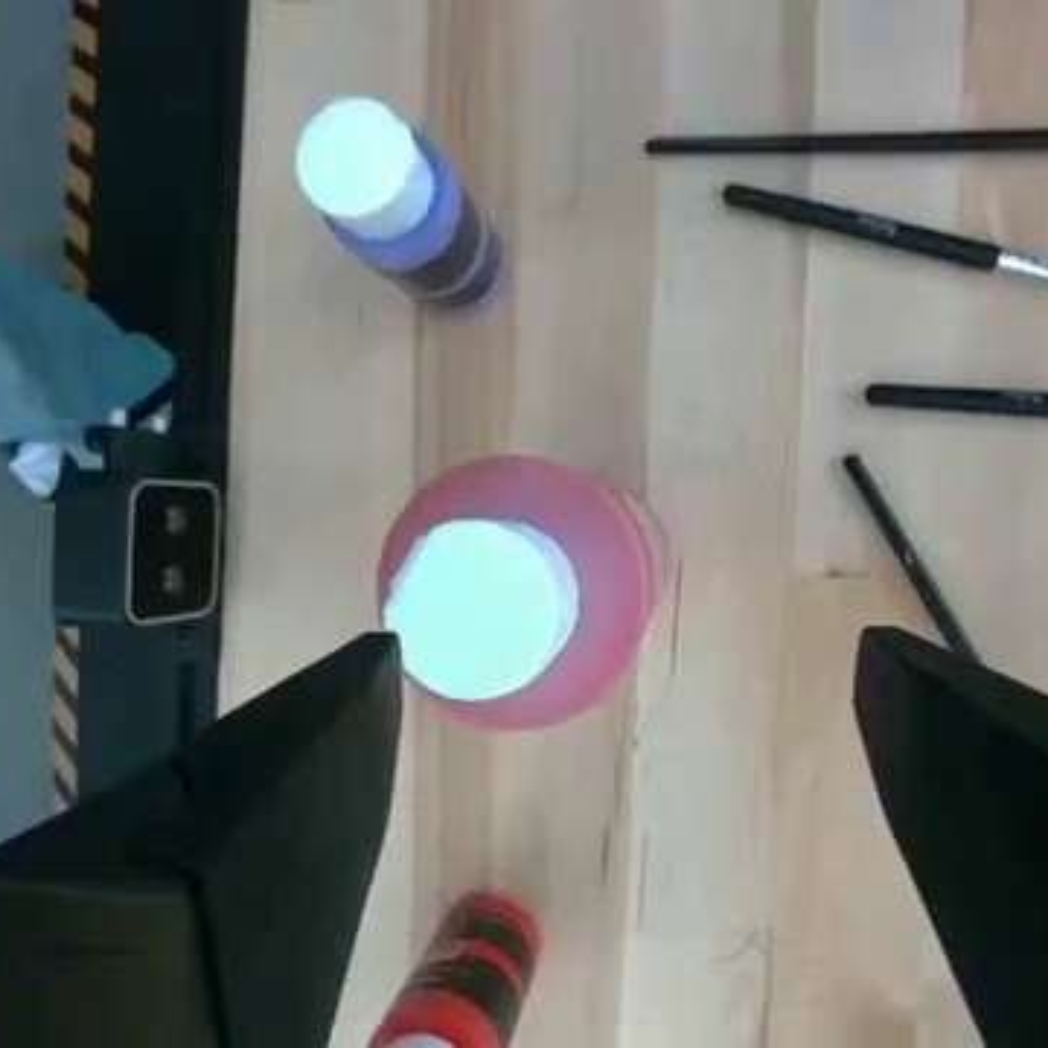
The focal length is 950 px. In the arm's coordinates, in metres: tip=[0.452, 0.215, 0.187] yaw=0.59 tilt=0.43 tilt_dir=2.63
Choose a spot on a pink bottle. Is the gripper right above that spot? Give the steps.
Pink bottle: at (505, 595)
Spot straight below the gripper: (723, 596)
Gap right in the picture ≈ -0.025 m
Gap up in the picture ≈ 0.008 m
Picture right, in the arm's axes = (cos(yaw), sin(yaw)) = (cos(0.59), sin(0.59)) = (0.831, 0.556)
Picture up, in the arm's axes = (-sin(yaw), cos(yaw)) = (-0.556, 0.831)
Move = gap right × picture right + gap up × picture up = -0.025 × (0.831, 0.556) + 0.008 × (-0.556, 0.831) = (-0.025, -0.007) m
Goal = tip + move = (0.452, 0.215) + (-0.025, -0.007) = (0.427, 0.208) m
Distance to move = √((-0.025)² + (-0.007)²) = 0.026 m
Lined up (within 0.02 m)? 0.026 ≥ 0.02, so no
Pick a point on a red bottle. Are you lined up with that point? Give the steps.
Red bottle: at (446, 979)
Spot straight below the gripper: (723, 596)
Gap right in the picture ≈ -0.073 m
Gap up in the picture ≈ -0.104 m
Picture right, in the arm's axes = (cos(yaw), sin(yaw)) = (cos(0.59), sin(0.59)) = (0.831, 0.556)
Picture up, in the arm's axes = (-sin(yaw), cos(yaw)) = (-0.556, 0.831)
Move = gap right × picture right + gap up × picture up = -0.073 × (0.831, 0.556) + (-0.104) × (-0.556, 0.831) = (-0.003, -0.127) m
Goal = tip + move = (0.452, 0.215) + (-0.003, -0.127) = (0.449, 0.088) m
Distance to move = √((-0.003)² + (-0.127)²) = 0.127 m
Lined up (within 0.02 m)? 0.127 ≥ 0.02, so no
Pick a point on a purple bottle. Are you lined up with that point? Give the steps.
Purple bottle: at (397, 193)
Spot straight below the gripper: (723, 596)
Gap right in the picture ≈ -0.066 m
Gap up in the picture ≈ 0.094 m
Picture right, in the arm's axes = (cos(yaw), sin(yaw)) = (cos(0.59), sin(0.59)) = (0.831, 0.556)
Picture up, in the arm's axes = (-sin(yaw), cos(yaw)) = (-0.556, 0.831)
Move = gap right × picture right + gap up × picture up = -0.066 × (0.831, 0.556) + 0.094 × (-0.556, 0.831) = (-0.107, 0.041) m
Goal = tip + move = (0.452, 0.215) + (-0.107, 0.041) = (0.345, 0.256) m
Distance to move = √((-0.107)² + 0.041²) = 0.115 m
Lined up (within 0.02 m)? 0.115 ≥ 0.02, so no
